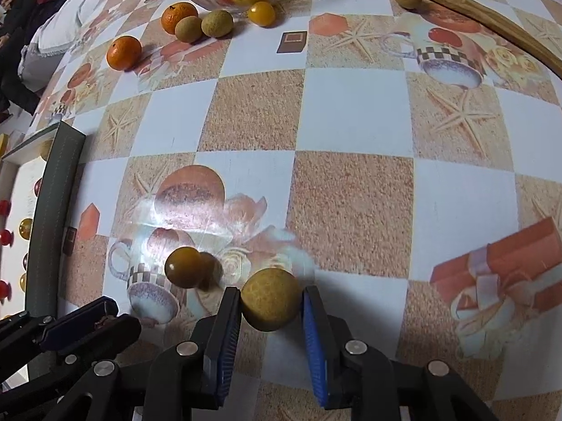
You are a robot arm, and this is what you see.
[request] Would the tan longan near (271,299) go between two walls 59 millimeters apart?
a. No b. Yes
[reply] b
